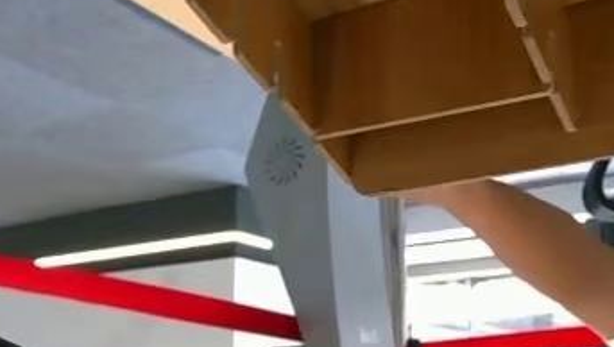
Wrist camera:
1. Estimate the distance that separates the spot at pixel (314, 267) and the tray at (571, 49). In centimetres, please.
114.9cm
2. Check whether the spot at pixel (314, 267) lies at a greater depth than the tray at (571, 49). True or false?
true
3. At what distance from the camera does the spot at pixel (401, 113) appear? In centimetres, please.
29.5cm
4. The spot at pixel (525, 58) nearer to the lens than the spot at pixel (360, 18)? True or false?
true
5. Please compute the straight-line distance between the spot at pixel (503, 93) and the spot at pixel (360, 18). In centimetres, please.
7.5cm
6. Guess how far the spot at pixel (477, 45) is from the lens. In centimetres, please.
28.6cm
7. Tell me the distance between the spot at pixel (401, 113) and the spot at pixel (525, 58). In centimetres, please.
5.1cm
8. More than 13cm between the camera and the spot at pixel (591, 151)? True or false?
true
